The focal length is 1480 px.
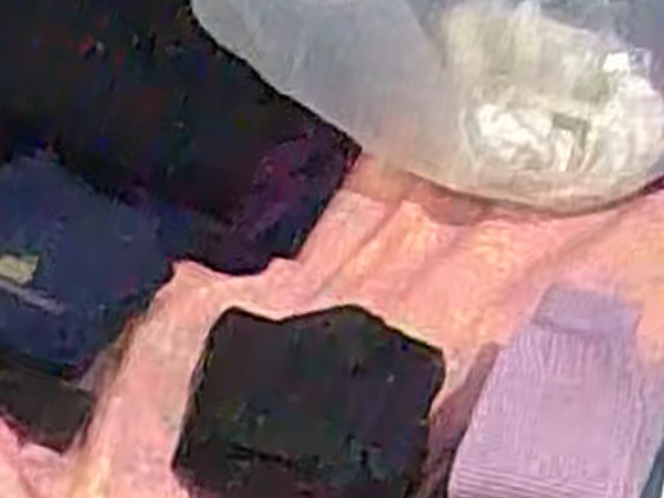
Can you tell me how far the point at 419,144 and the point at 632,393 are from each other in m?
0.243

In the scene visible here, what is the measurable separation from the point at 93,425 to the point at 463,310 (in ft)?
0.724

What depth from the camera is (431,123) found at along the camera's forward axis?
0.840 m

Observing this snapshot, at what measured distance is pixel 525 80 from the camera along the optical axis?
85.5cm

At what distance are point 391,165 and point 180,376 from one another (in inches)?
7.70

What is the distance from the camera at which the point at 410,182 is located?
84.4 centimetres

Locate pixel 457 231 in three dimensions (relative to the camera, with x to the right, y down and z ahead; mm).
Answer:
(72, -10, 848)

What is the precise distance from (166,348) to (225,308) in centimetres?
4.6

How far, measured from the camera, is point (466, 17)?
85.0cm

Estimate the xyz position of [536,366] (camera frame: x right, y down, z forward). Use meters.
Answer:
(0.093, 0.054, 0.677)

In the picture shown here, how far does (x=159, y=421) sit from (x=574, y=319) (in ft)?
0.658

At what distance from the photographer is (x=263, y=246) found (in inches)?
32.88

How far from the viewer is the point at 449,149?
0.846 meters

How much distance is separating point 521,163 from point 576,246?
57 millimetres

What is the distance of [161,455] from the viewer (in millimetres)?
700

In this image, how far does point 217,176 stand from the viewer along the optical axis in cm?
82.2

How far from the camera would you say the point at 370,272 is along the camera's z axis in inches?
32.13

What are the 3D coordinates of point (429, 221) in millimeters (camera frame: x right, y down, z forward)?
(56, -16, 846)
